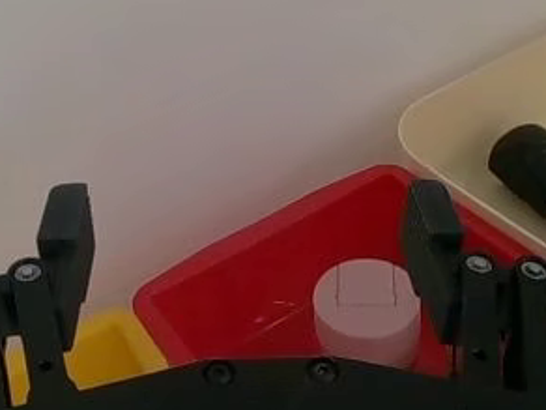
Prompt: So how far away from us is point <79, 139> in this picture?
1: 401mm
2: 108mm
3: 208mm
Response: 1: 401mm

Prompt: Please tell me the depth of point <195, 70> as seen from the camera.
1: 868mm
2: 1792mm
3: 204mm
4: 421mm
Response: 4: 421mm

Prompt: Check whether the distance from the camera to point <66, 135> exceeds 900mm.
1: No
2: Yes
Response: 1: No

Prompt: Which of point <49, 111> and point <279, 58> is at the front, depth-wise?
1: point <279, 58>
2: point <49, 111>
Response: 2: point <49, 111>

Prompt: How far is point <113, 77> from me, looking through this camera?
1: 266mm
2: 394mm
Response: 2: 394mm

Prompt: What's the distance from my viewpoint to point <180, 29>?
1: 402mm
2: 211mm
Response: 1: 402mm

Prompt: what is distance between point <79, 139> and point <49, 111>
1: 3mm
2: 6mm
3: 25mm
4: 12mm
Response: 3: 25mm

Prompt: Point <113, 77> and point <279, 58>: distance?
1: 56mm
2: 109mm
3: 210mm
Response: 2: 109mm

